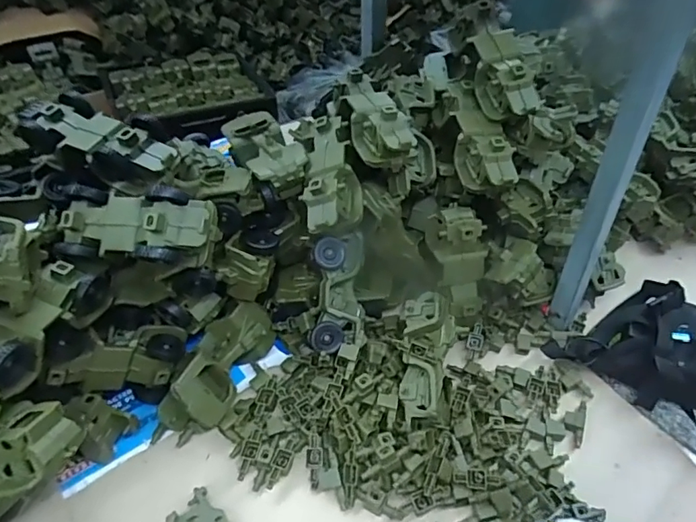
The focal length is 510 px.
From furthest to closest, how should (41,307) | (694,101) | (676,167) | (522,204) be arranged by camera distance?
(694,101) → (676,167) → (522,204) → (41,307)

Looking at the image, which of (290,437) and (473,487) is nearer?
(473,487)

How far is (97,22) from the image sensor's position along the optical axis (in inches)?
69.12

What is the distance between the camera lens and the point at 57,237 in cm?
59.9

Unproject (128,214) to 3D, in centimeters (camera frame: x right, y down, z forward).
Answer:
(-24.5, -5.2, 58.3)

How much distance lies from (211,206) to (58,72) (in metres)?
1.468

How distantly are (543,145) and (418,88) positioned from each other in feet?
0.654

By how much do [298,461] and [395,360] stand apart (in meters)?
0.171

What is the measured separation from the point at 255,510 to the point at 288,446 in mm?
79

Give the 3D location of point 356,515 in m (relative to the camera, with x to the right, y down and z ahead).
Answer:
(0.010, 0.288, 0.573)

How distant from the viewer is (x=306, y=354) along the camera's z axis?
713 mm

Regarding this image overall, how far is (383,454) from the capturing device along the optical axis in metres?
0.564

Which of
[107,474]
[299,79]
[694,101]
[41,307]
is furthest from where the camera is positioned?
[299,79]

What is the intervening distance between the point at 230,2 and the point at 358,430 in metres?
1.770

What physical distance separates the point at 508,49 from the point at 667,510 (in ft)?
2.003

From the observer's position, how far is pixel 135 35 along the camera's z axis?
1.684m

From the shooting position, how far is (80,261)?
0.590 m

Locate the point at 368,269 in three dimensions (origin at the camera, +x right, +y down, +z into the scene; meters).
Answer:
(0.030, 0.012, 0.738)

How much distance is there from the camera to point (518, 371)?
0.682 m

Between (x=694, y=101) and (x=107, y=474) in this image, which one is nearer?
(x=107, y=474)

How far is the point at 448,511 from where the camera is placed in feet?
1.828

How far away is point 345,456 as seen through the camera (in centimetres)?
59.7

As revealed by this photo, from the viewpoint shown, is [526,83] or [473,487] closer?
[473,487]
